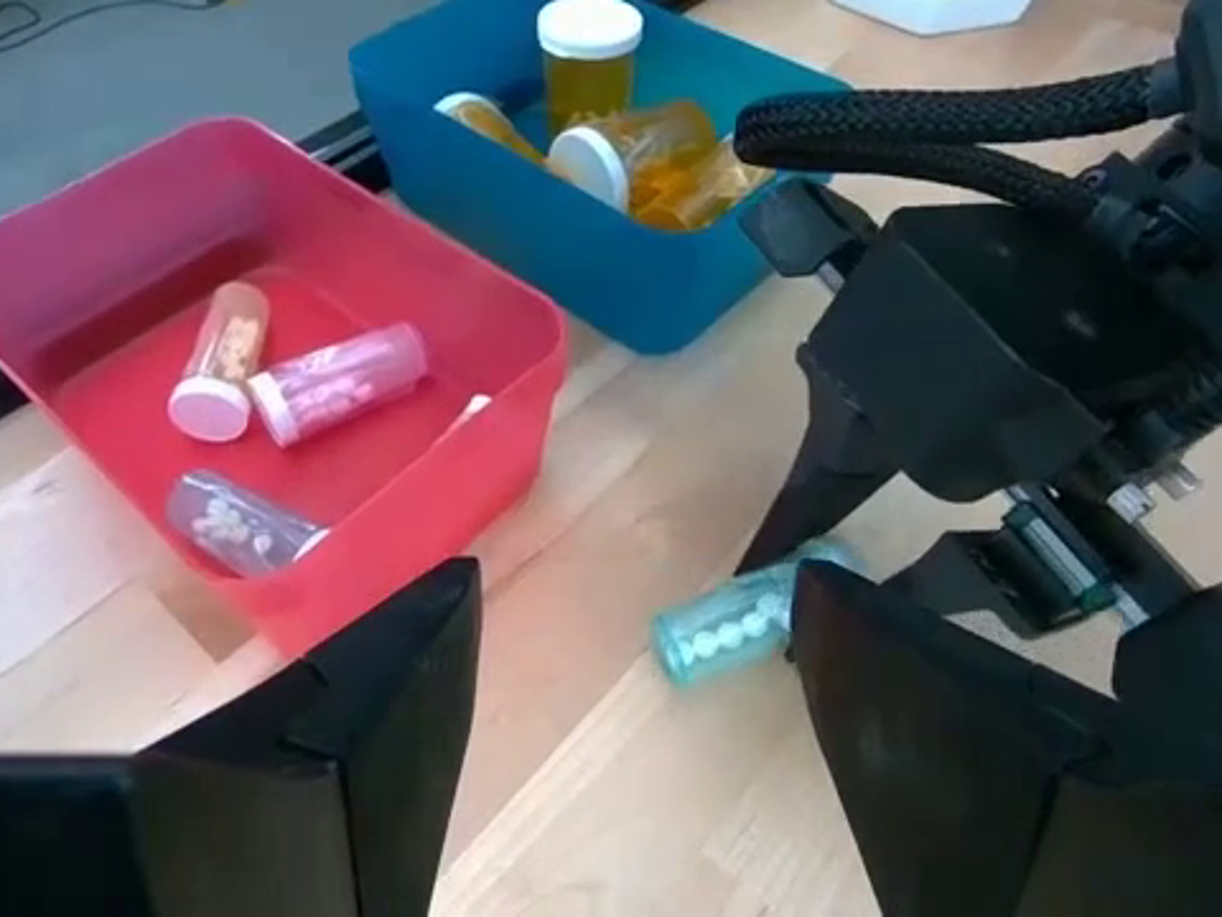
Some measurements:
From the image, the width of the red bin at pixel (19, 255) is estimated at one hundred eighty-six millimetres.
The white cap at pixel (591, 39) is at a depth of three hundred fifty-five millimetres.
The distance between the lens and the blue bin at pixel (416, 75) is three hundred sixty-six millimetres.
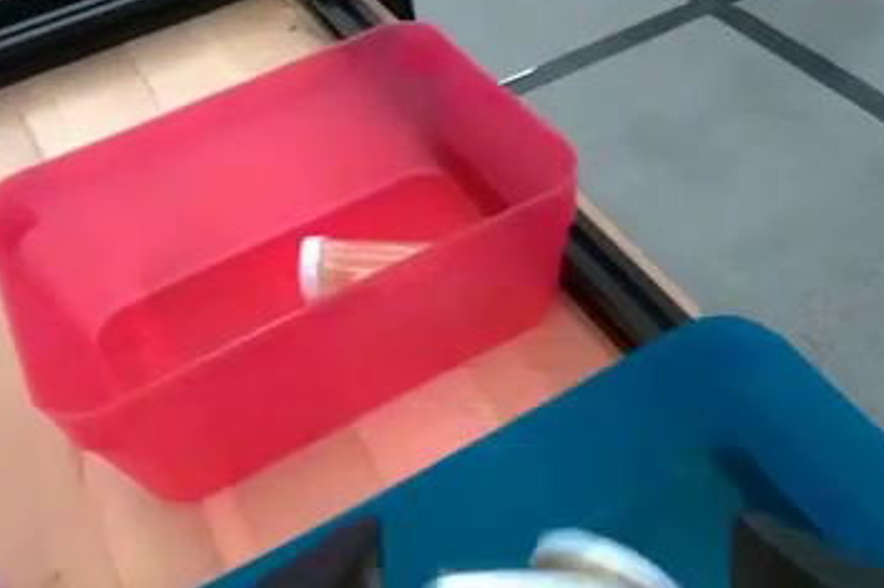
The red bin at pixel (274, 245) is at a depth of three hundred fifty-six millimetres.
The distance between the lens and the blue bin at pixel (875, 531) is two hundred thirteen millimetres.
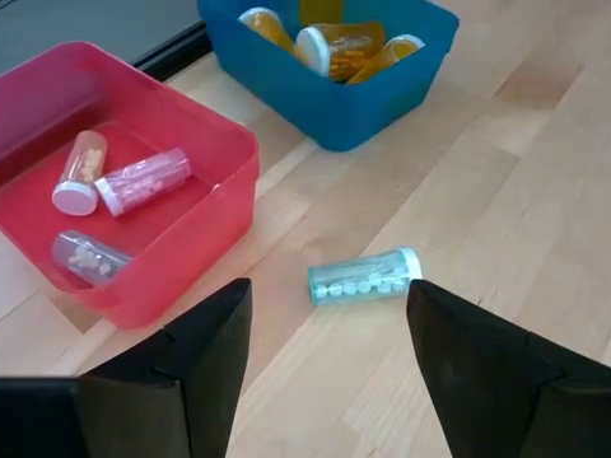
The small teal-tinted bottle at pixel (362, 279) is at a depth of two hundred forty-one millimetres.
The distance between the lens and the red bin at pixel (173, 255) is two hundred twelve millimetres.
